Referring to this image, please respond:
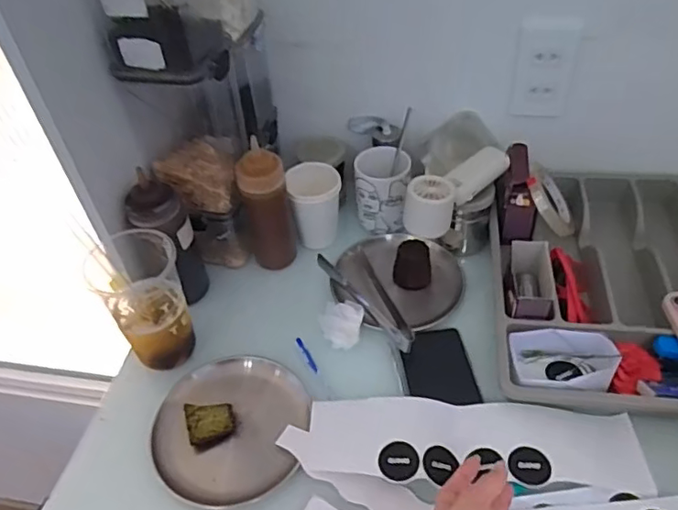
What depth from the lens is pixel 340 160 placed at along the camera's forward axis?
0.766m

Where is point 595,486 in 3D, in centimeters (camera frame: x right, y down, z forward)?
(23.8, 21.5, 52.4)

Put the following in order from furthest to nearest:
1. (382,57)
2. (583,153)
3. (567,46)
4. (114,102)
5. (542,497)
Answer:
(583,153) > (382,57) > (567,46) > (114,102) > (542,497)

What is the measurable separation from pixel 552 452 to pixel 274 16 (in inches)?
23.10

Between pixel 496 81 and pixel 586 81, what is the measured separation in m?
0.288

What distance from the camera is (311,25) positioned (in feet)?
2.344

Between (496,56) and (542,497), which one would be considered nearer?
(542,497)

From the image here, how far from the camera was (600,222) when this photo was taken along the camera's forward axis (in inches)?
28.78

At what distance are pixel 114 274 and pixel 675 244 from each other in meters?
0.684

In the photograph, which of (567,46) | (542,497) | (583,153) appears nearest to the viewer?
(542,497)

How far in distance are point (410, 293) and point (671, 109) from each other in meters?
0.534

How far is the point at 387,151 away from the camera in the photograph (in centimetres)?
75.3

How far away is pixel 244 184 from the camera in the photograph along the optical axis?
0.669 m

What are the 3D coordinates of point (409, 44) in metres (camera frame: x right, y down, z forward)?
(0.090, -0.271, 0.726)

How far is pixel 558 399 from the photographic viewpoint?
560mm

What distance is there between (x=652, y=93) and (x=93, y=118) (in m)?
0.809

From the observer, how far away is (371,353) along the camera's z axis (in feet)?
2.106

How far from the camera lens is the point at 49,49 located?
1.620ft

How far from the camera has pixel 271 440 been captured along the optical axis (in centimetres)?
58.0

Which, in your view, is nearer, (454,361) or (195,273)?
(454,361)

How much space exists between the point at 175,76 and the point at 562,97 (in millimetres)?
470

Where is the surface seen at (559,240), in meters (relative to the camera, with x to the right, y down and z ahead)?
(0.288, -0.019, 0.736)
